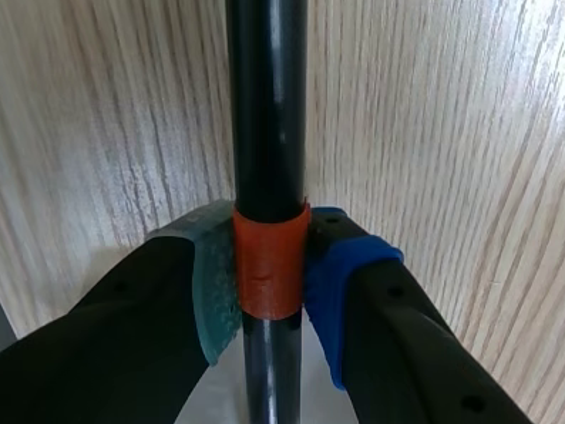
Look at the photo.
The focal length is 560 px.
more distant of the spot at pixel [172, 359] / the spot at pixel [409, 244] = the spot at pixel [409, 244]
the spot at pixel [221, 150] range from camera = 4.6 in
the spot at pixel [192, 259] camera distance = 3.8 in
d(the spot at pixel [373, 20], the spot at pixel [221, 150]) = 1.6 in
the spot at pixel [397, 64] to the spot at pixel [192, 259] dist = 2.1 in
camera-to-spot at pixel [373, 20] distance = 3.9 in
